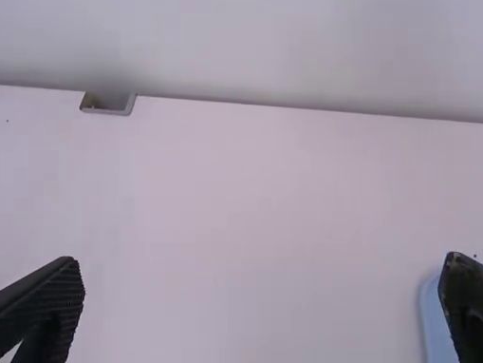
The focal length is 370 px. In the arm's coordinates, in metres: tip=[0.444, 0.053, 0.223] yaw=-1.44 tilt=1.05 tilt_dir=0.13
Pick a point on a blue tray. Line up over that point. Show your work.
Blue tray: pixel (438, 343)
Spot straight below the gripper: (259, 355)
Offset right in the picture: about 0.153 m
Offset up in the picture: about 0.008 m
Picture right, in the arm's axes = (cos(yaw), sin(yaw)) = (cos(-1.44), sin(-1.44)) = (0.130, -0.991)
Picture up, in the arm's axes = (-sin(yaw), cos(yaw)) = (0.991, 0.130)
Move = offset right * picture right + offset up * picture up = 0.153 * (0.130, -0.991) + 0.008 * (0.991, 0.130) = (0.028, -0.151) m
Target = tip + move = (0.444, 0.053) + (0.028, -0.151) = (0.472, -0.098) m
Distance to move = sqrt(0.028^2 + (-0.151)^2) = 0.154 m
Lined up before the move (within 0.02 m)? 0.154 >= 0.02, so no
